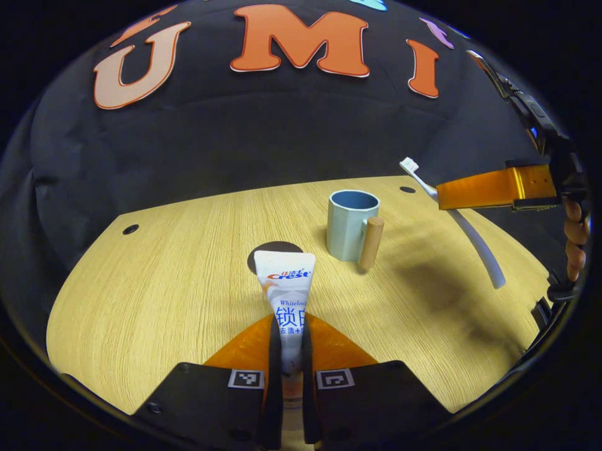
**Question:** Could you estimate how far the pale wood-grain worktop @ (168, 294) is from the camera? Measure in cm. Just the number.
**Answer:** 26.9

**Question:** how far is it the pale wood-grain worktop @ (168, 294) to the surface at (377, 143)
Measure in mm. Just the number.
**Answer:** 765

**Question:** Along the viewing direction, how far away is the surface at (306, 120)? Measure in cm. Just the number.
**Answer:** 52.1

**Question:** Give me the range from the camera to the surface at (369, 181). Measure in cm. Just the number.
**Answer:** 69.4

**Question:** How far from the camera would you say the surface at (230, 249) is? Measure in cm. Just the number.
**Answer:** 38.3

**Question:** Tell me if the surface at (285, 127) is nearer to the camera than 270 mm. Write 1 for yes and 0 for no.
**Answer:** 0

